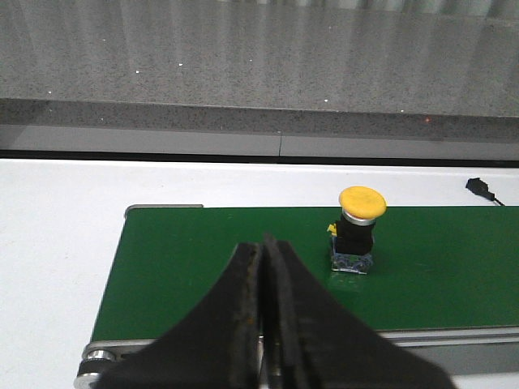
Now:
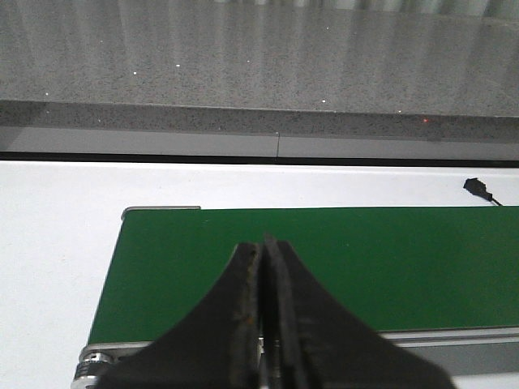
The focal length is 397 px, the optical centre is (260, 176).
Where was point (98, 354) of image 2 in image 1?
[101, 352]
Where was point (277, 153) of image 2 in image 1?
[279, 152]
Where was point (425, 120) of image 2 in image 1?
[427, 120]
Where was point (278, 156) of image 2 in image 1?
[280, 155]
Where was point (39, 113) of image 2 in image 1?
[42, 112]
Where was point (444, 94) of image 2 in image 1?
[447, 94]
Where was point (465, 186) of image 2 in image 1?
[467, 186]
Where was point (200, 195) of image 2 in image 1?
[203, 194]
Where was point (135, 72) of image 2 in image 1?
[137, 71]
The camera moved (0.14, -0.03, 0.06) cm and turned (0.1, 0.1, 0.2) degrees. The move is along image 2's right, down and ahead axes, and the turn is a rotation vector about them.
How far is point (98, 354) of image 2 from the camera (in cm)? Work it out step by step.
Match in image 1: (101, 352)
Lens distortion: small
Corrected for the turn = (101, 352) rotated by (-0.1, -0.1, -0.2) degrees = (101, 354)
Disparity in x = 101 − 98 = 3 px, too small to triangulate
Depth ≈ 28.7 cm
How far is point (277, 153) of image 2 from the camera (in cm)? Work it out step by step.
Match in image 1: (279, 152)
Lens distortion: small
Corrected for the turn = (279, 152) rotated by (-0.1, -0.1, -0.2) degrees = (278, 153)
Disparity in x = 278 − 277 = 1 px, too small to triangulate
Depth ≈ 61.7 cm
